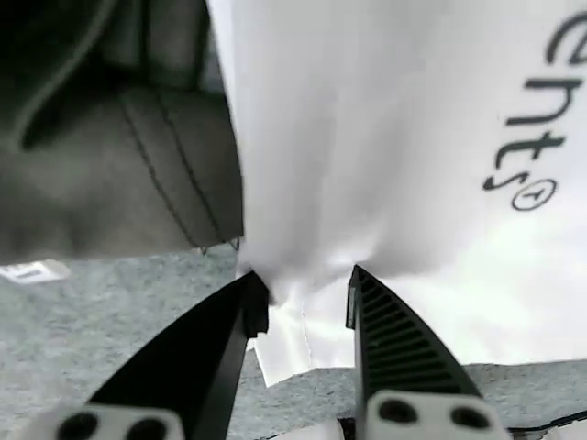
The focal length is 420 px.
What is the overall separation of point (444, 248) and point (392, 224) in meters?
0.024

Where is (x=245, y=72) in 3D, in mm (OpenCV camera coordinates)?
(-8, -29, 85)

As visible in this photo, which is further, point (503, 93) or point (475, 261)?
point (475, 261)

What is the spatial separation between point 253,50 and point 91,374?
5.67 inches

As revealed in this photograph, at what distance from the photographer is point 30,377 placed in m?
0.160

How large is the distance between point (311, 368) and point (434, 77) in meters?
0.126

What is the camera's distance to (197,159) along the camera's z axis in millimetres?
85

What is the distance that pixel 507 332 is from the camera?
0.569 feet

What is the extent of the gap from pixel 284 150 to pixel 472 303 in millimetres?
106

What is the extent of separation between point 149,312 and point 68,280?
28mm

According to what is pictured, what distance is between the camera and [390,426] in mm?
70

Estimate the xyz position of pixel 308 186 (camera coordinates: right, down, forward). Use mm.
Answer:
(7, -8, 110)

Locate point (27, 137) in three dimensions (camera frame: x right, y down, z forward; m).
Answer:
(-0.046, -0.014, 0.075)

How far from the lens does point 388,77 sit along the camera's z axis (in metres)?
0.091

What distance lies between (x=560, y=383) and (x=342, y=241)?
214 millimetres

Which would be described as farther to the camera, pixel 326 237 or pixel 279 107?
pixel 326 237

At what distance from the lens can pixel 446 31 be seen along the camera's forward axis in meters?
0.085

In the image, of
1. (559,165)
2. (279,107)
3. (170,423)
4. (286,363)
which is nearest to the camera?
(170,423)

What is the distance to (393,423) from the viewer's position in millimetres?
72

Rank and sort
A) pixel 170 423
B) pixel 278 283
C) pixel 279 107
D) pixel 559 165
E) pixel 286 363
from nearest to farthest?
pixel 170 423, pixel 279 107, pixel 559 165, pixel 278 283, pixel 286 363

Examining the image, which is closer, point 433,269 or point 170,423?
point 170,423

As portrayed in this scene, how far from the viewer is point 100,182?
8.3 cm

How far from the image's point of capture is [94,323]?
0.139 m
